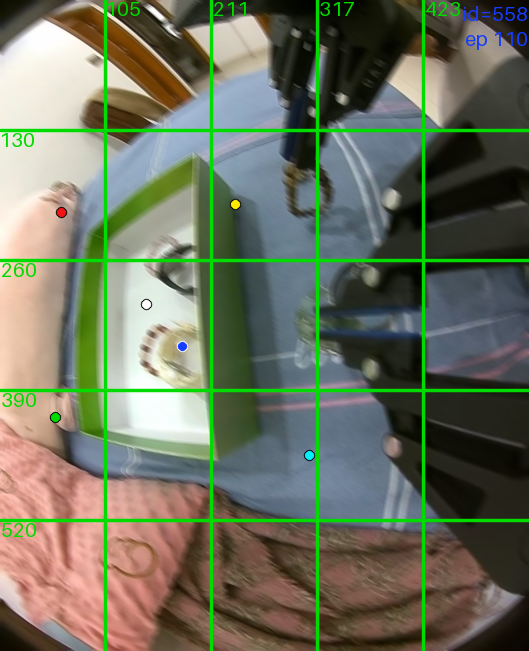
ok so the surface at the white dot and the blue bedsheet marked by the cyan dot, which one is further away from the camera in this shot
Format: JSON {"result": "surface at the white dot"}
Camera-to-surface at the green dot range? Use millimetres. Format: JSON {"result_mm": 308}
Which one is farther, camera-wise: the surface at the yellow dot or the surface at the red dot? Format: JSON {"result": "surface at the red dot"}
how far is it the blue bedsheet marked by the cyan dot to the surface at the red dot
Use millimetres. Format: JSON {"result_mm": 667}
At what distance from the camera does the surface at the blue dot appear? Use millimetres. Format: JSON {"result_mm": 258}
